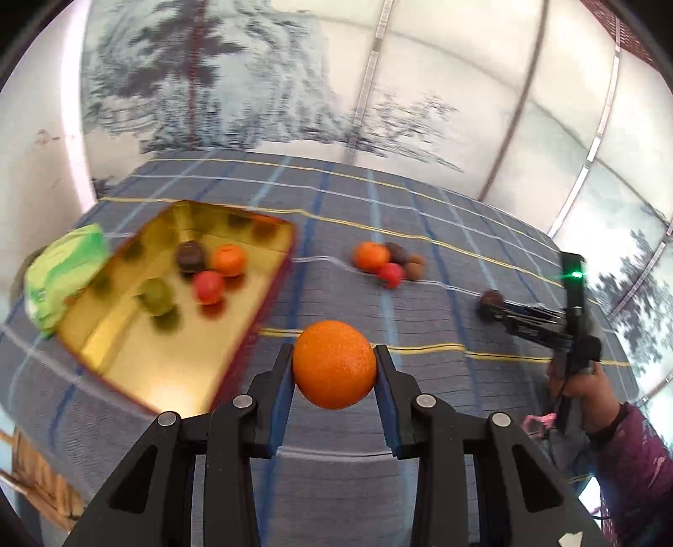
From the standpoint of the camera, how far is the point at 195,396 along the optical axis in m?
0.178

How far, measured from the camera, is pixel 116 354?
17.6 centimetres

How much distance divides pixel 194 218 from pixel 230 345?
0.191 meters

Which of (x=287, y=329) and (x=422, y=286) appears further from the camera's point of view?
(x=422, y=286)

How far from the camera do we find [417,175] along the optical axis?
75.2 cm

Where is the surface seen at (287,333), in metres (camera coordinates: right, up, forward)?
(-0.046, -0.045, 0.242)

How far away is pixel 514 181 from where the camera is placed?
0.723 meters

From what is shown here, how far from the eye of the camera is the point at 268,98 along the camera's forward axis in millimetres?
565

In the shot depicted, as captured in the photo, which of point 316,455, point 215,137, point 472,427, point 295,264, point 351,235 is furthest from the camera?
point 215,137

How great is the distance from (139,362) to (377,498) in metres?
0.234

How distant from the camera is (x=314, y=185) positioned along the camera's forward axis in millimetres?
484

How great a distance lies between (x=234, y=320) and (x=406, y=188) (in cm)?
51.8

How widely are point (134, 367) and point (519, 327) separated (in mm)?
382

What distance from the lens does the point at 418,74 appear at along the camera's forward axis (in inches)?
20.69

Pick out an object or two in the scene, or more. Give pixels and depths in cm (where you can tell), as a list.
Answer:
- green bag [63,273]
- red fruit [209,287]: 22.9 cm
- green fruit [156,296]: 20.2 cm
- gold-lined tin [126,357]: 17.8 cm
- dark brown fruit [190,256]: 25.5 cm

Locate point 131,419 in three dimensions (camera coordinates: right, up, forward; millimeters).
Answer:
(-169, -111, 143)

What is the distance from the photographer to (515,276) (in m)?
0.416

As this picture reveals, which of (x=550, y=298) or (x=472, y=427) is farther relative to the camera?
(x=550, y=298)
